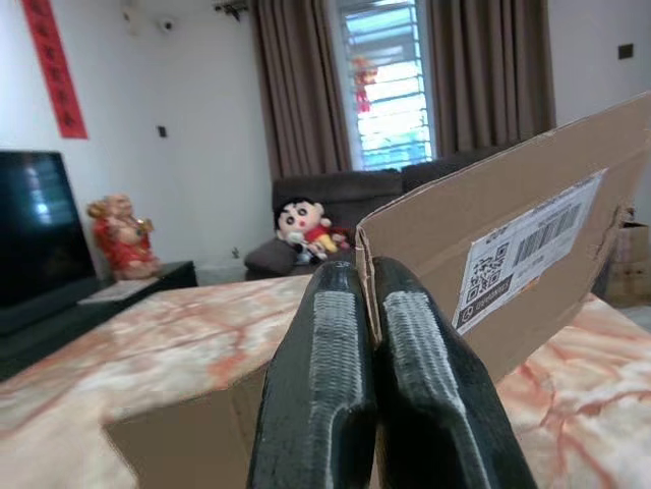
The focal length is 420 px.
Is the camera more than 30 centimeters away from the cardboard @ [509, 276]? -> No
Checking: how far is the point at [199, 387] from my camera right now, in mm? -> Approx. 501 millimeters
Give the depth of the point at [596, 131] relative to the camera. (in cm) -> Approx. 18.3 centimeters
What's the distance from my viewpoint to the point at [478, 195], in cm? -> Approx. 14.0 centimeters
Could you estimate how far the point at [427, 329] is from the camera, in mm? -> Approx. 65 millimeters
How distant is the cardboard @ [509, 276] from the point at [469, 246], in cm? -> Approx. 5.0 centimeters
